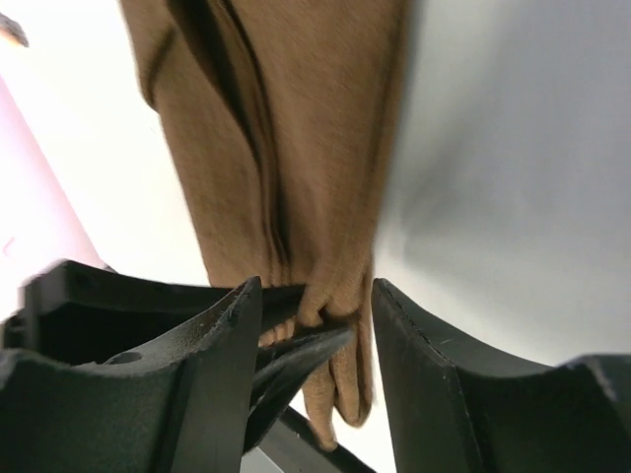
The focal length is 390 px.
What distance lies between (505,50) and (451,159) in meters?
0.04

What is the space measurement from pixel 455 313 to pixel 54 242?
80.3 centimetres

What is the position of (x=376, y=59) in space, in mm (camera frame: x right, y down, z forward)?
(19, -54, 124)

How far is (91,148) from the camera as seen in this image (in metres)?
0.43

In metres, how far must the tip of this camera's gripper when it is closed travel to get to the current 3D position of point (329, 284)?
0.03

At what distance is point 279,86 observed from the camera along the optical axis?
0.493ft

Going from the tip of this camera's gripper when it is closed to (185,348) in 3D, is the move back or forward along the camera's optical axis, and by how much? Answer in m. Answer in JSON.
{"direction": "back", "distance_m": 0.070}

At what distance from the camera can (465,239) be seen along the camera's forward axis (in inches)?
5.63

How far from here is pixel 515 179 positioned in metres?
0.12

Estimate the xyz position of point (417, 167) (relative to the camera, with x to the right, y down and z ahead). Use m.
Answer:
(0.037, -0.023, 0.144)

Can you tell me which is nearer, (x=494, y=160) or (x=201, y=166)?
(x=494, y=160)

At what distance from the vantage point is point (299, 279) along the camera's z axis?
21.2 centimetres

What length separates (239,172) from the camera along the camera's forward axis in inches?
7.89

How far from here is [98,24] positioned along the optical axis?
27.2cm

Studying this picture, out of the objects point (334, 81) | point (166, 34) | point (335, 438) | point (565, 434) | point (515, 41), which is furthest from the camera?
point (335, 438)

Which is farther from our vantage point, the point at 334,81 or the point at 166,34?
the point at 166,34

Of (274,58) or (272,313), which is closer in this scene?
(274,58)

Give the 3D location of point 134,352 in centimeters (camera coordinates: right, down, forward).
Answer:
(-3.7, 2.5, 7.8)

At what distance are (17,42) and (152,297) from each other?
1.398ft

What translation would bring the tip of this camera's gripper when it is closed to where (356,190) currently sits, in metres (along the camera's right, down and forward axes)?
(0.016, -0.032, 0.002)

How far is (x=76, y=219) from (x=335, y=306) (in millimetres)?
746

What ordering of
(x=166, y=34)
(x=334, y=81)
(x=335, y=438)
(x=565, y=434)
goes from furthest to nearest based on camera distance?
1. (x=335, y=438)
2. (x=166, y=34)
3. (x=334, y=81)
4. (x=565, y=434)

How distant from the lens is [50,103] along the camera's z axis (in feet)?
1.52

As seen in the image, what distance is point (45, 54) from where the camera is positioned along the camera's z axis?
0.39 meters

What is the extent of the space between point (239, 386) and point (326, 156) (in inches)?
3.39

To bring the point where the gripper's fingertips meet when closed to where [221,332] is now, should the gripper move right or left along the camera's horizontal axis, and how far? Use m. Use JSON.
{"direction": "left", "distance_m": 0.021}

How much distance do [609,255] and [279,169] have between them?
0.13 metres
